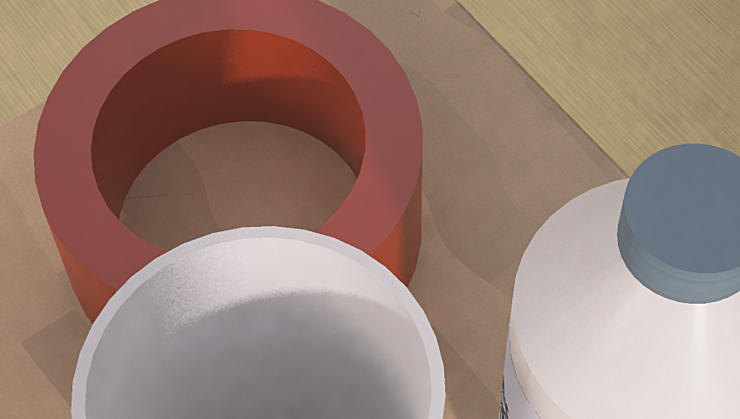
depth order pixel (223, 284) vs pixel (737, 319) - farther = pixel (223, 284)
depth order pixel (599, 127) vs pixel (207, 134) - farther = pixel (599, 127)
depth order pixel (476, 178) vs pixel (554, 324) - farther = pixel (476, 178)
